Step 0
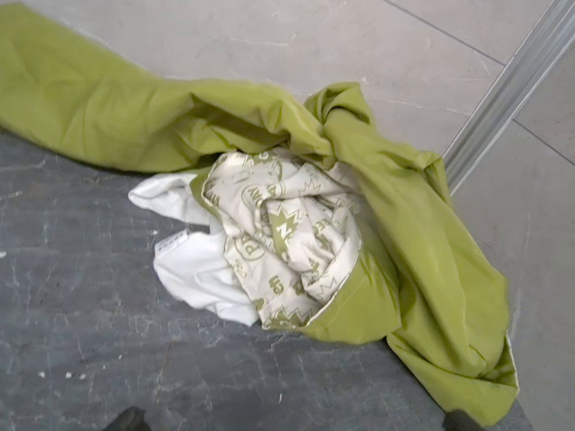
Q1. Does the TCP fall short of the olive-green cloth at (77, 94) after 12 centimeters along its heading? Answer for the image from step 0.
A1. Yes.

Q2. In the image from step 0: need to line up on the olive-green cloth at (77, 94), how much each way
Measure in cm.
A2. 19.0 centimeters to the left / 6.1 centimeters up.

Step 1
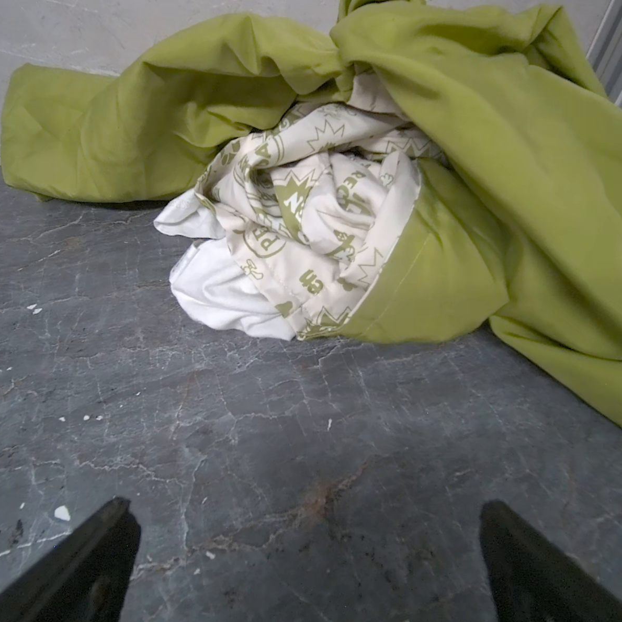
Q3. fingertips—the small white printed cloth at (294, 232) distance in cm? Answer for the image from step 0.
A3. 16.7 centimeters.

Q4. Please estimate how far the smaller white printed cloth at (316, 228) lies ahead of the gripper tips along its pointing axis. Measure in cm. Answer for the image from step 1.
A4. 12.5 centimeters.

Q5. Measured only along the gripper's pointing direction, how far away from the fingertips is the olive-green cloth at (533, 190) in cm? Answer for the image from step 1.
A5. 9.5 centimeters.

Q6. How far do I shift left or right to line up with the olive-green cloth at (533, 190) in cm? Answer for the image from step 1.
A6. 9.9 centimeters to the right.

